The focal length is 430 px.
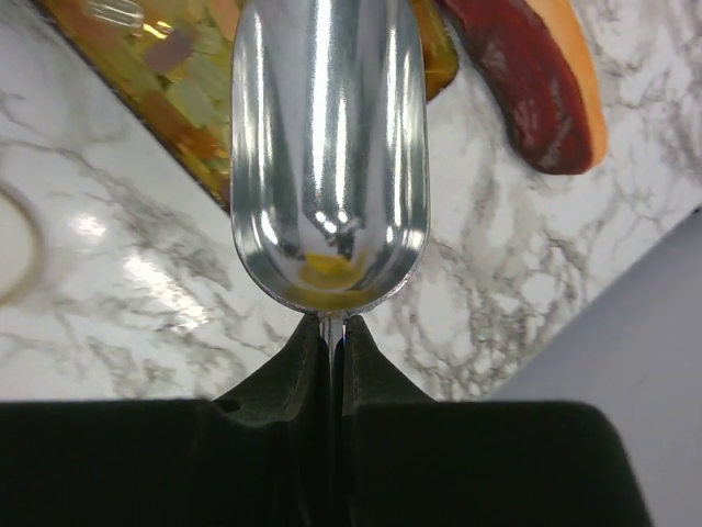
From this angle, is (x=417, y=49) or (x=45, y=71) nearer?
(x=417, y=49)

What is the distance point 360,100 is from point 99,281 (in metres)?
0.238

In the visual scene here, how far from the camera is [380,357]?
10.1 cm

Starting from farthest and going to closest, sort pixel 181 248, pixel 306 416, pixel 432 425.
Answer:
pixel 181 248
pixel 306 416
pixel 432 425

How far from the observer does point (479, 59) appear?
312 millimetres

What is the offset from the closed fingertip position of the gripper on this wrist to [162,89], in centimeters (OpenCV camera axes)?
(-10.4, -12.1, 9.7)

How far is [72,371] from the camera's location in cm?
29.7

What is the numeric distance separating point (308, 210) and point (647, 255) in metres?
0.525

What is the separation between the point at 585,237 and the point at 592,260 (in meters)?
0.035

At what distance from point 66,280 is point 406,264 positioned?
25.3 centimetres

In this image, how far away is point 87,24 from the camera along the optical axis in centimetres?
22.0

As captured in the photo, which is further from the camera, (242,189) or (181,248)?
(181,248)

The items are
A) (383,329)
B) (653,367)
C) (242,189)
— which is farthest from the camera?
(653,367)

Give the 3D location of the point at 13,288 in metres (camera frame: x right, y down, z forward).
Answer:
(-0.210, 0.014, 0.262)

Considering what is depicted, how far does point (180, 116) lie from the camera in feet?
0.836

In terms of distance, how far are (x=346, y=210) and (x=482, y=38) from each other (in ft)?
0.810

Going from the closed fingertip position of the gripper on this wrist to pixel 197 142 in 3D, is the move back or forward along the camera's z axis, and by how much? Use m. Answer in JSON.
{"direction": "forward", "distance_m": 0.115}

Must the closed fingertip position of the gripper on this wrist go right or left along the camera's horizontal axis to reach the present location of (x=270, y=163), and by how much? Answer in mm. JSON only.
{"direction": "left", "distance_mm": 18}

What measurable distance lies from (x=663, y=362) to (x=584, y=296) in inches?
3.92

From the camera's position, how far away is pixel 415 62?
0.126 metres

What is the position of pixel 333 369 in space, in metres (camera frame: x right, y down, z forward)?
(-0.005, 0.024, 0.102)

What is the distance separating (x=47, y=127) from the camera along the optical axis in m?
0.242

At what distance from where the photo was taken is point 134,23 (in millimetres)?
229

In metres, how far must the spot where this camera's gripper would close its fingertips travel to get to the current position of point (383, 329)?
0.245

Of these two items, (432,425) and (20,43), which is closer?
(432,425)

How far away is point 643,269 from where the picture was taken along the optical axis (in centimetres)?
51.2

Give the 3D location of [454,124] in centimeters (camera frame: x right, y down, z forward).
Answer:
(8.0, -11.2, 34.2)
